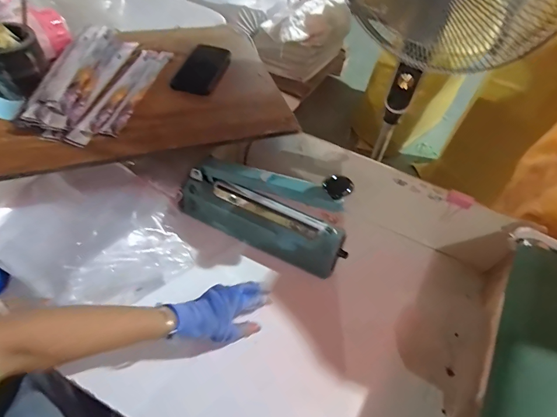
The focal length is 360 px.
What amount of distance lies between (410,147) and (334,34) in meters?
0.624

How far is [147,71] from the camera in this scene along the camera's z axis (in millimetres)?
718

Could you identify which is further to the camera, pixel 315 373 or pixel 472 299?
pixel 472 299

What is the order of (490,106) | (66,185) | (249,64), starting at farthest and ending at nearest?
(490,106)
(249,64)
(66,185)

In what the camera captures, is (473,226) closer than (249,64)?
Yes

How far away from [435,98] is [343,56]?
0.659 metres

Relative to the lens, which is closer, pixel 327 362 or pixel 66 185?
pixel 327 362

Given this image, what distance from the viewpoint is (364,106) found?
1.490 meters

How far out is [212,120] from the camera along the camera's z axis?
65.2 cm

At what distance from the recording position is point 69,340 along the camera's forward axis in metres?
0.389

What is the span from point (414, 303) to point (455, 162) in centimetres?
87.6

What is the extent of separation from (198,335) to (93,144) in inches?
13.92

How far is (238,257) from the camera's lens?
0.668m

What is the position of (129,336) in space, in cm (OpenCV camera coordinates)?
(-18.0, 15.5, 43.7)

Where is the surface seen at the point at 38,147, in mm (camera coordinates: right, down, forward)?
(-378, -96, 567)

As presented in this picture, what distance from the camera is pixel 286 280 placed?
2.149 feet

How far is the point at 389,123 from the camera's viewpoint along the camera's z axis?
863mm

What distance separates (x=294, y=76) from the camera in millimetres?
1599

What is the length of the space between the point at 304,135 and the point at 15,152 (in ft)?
1.547

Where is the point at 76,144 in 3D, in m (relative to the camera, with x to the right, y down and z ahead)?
(-0.324, -0.104, 0.579)

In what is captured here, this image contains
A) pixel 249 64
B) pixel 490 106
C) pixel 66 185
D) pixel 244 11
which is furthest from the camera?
pixel 244 11

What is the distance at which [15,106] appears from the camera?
2.095 ft

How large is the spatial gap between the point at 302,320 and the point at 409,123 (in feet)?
3.726
